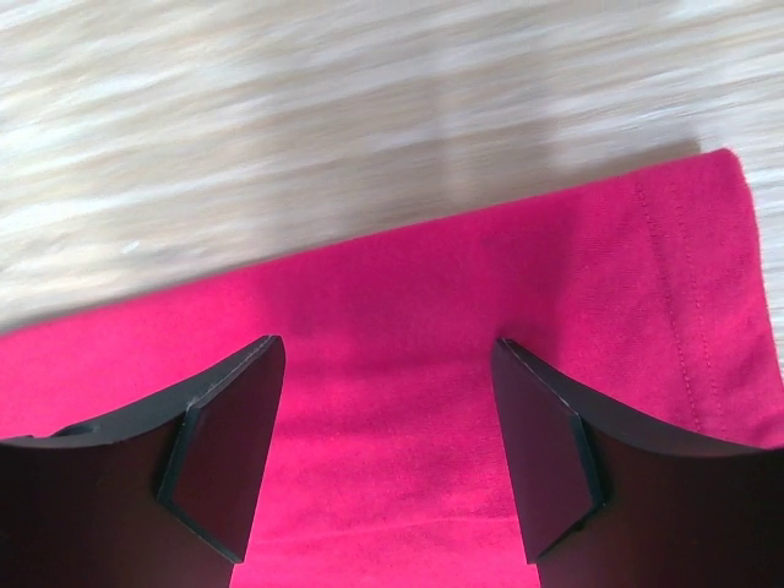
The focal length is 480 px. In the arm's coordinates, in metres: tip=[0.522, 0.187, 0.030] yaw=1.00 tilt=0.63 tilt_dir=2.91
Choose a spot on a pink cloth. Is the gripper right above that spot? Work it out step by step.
Pink cloth: at (625, 278)
Going straight down, the gripper lands at: (391, 341)
Error right in the picture ≈ 0.068 m
Error up in the picture ≈ 0.026 m
Picture right, in the arm's axes = (cos(yaw), sin(yaw)) = (cos(1.00), sin(1.00)) = (0.540, 0.841)
Picture up, in the arm's axes = (-sin(yaw), cos(yaw)) = (-0.841, 0.540)
Move = error right × picture right + error up × picture up = 0.068 × (0.540, 0.841) + 0.026 × (-0.841, 0.540) = (0.015, 0.071) m
New position = tip + move = (0.522, 0.187) + (0.015, 0.071) = (0.537, 0.258) m
Distance to move = √(0.015² + 0.071²) = 0.073 m
Lined up (within 0.02 m)? 0.073 ≥ 0.02, so no
